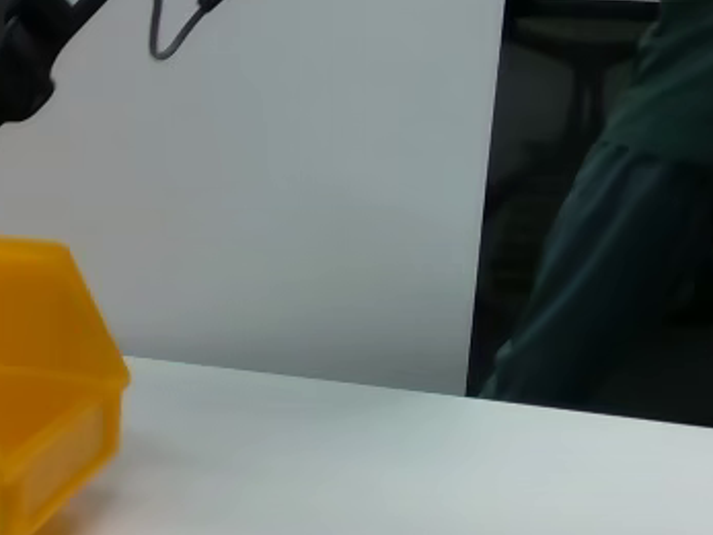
In this image, the depth of the spot at pixel (x=114, y=389) is roughly 55.9 centimeters.
From the spot at pixel (x=455, y=143) to the spot at pixel (x=424, y=322) it is 12.3 centimeters.
The image puts the spot at pixel (x=424, y=322) at a depth of 85.3 centimeters.
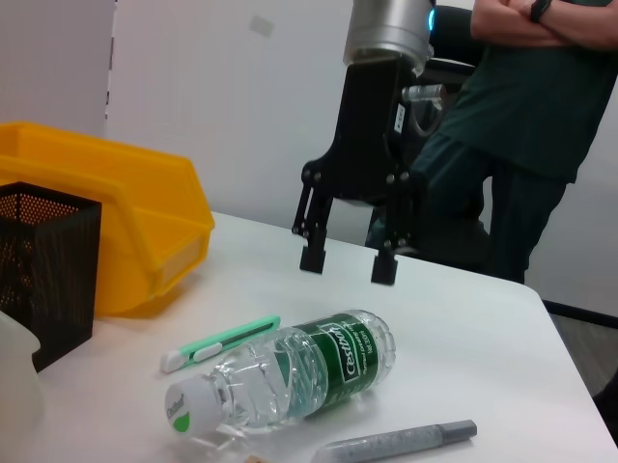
In this image, the depth of the bottle at (x=294, y=379) is roughly 37.1 centimeters.
From the bottle at (x=294, y=379) to the spot at pixel (x=204, y=51) it is 56.1 centimeters.
The image puts the spot at pixel (x=204, y=51) at a depth of 80.0 centimeters.
